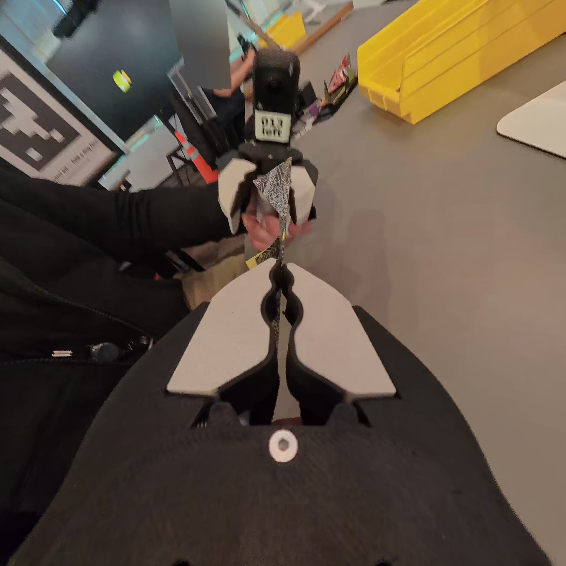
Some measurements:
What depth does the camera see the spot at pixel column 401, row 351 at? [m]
Depth: 0.075 meters.
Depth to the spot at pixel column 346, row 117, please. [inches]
I'd estimate 23.2 inches.
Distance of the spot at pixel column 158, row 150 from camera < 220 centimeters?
no
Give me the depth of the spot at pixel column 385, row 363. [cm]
Roughly 7.1 centimeters.
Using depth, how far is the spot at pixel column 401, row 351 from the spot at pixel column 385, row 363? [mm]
It comes to 8 millimeters.
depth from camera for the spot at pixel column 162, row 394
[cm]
Maybe 6.2 centimeters.
